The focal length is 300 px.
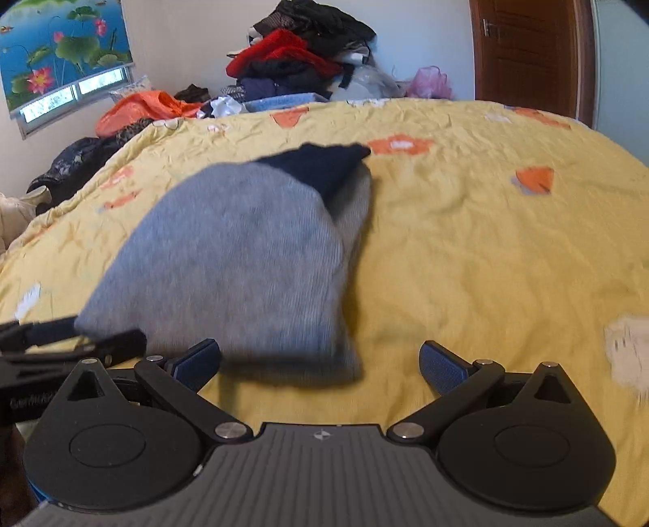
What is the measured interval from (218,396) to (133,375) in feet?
0.255

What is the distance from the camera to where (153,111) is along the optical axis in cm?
84.3

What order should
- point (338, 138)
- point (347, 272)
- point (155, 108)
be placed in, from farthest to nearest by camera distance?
1. point (155, 108)
2. point (338, 138)
3. point (347, 272)

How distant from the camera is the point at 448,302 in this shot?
0.170 m

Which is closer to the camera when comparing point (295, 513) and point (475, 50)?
point (295, 513)

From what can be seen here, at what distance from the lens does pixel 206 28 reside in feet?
6.227

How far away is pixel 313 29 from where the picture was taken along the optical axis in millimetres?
1473

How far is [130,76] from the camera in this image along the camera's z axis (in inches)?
71.54

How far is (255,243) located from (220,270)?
0.098 ft

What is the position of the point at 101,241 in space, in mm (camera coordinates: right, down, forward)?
(-281, -38, 311)

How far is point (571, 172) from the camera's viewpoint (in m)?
0.279

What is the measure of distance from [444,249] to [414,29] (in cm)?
233.7

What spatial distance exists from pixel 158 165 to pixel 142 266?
42.2 cm

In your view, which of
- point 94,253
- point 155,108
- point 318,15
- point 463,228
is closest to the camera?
point 463,228

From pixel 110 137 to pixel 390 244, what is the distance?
97.8 centimetres

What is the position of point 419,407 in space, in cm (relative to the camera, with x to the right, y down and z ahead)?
(4.6, 6.4, 12.6)

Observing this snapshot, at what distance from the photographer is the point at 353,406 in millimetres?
131

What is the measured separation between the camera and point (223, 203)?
0.234 m

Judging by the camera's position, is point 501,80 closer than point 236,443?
No

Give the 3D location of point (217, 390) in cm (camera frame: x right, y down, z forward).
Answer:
(-5.6, 6.4, 14.7)

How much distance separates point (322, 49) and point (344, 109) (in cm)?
137.0

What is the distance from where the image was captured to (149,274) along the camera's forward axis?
197 mm

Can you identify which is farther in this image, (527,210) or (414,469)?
(527,210)
